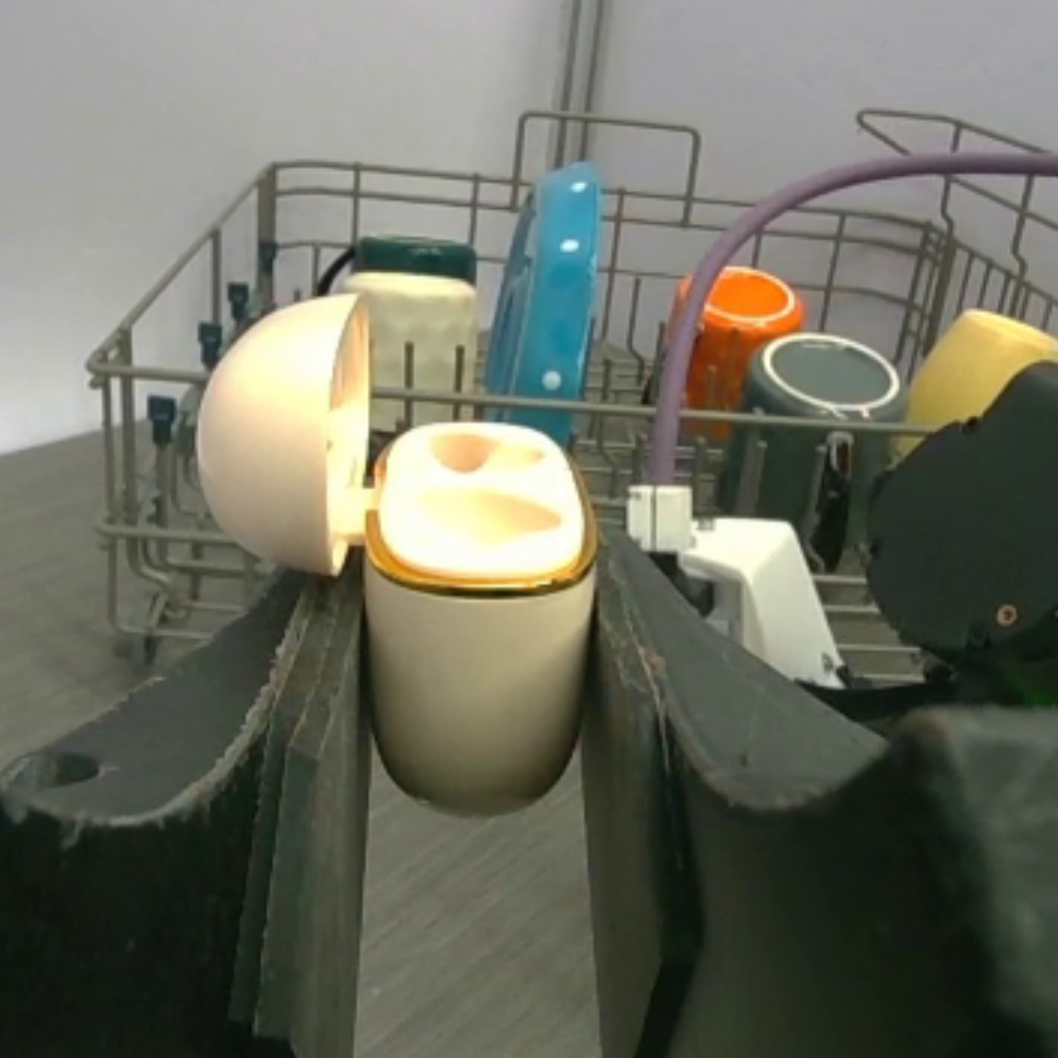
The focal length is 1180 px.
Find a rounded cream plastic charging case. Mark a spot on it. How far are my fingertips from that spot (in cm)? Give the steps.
Where the fingertips would meet: pixel (477, 549), depth ~ 14.9 cm
Rounded cream plastic charging case: pixel (478, 534), depth ~ 10.9 cm
Forward = object depth - fingertip depth = 10.9 - 14.9 = -4.0 cm
Right of the fingertips ~ 0.1 cm
Down from the fingertips ~ -0.6 cm
Total distance = sqrt(forward**2 + right**2 + down**2) = sqrt((-4.0)**2 + 0.1**2 + (-0.6)**2) = 4.0 cm
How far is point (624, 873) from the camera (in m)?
0.085
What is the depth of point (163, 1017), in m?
0.058
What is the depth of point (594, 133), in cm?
102.3
